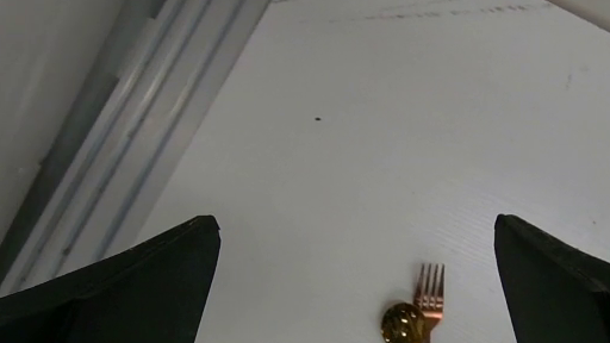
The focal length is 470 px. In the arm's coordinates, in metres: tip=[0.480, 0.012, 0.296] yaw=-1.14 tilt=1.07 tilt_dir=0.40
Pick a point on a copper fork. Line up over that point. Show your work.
Copper fork: pixel (430, 286)
Going straight down, the gripper lands at: (346, 248)
Gap right in the picture ≈ 0.075 m
Gap up in the picture ≈ -0.035 m
Picture right, in the arm's axes = (cos(yaw), sin(yaw)) = (cos(-1.14), sin(-1.14)) = (0.418, -0.909)
Picture up, in the arm's axes = (-sin(yaw), cos(yaw)) = (0.909, 0.418)
Move = gap right × picture right + gap up × picture up = 0.075 × (0.418, -0.909) + (-0.035) × (0.909, 0.418) = (0.000, -0.083) m
New position = tip + move = (0.480, 0.012) + (0.000, -0.083) = (0.480, -0.071) m
Distance to move = √(0.000² + (-0.083)²) = 0.083 m
Already lined up (within 0.02 m)? 0.083 ≥ 0.02, so no
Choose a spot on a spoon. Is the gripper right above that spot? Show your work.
Spoon: pixel (404, 325)
Going straight down, the gripper lands at: (346, 248)
Gap right in the picture ≈ 0.050 m
Gap up in the picture ≈ -0.067 m
Picture right, in the arm's axes = (cos(yaw), sin(yaw)) = (cos(-1.14), sin(-1.14)) = (0.418, -0.909)
Picture up, in the arm's axes = (-sin(yaw), cos(yaw)) = (0.909, 0.418)
Move = gap right × picture right + gap up × picture up = 0.050 × (0.418, -0.909) + (-0.067) × (0.909, 0.418) = (-0.040, -0.073) m
New position = tip + move = (0.480, 0.012) + (-0.040, -0.073) = (0.440, -0.061) m
Distance to move = √((-0.040)² + (-0.073)²) = 0.083 m
Lined up (within 0.02 m)? 0.083 ≥ 0.02, so no
